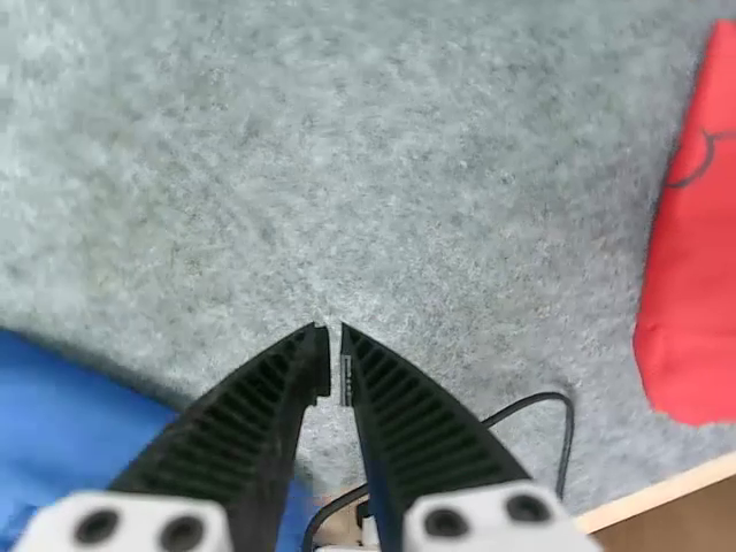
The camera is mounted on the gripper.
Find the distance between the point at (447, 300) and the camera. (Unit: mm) ~219 millimeters
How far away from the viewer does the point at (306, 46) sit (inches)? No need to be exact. ~7 inches
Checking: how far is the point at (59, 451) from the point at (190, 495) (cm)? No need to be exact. ~18 centimeters
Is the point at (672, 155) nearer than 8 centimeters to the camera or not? Nope
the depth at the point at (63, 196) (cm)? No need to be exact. ~21 centimeters
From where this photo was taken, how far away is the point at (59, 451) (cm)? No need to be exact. ~22 centimeters
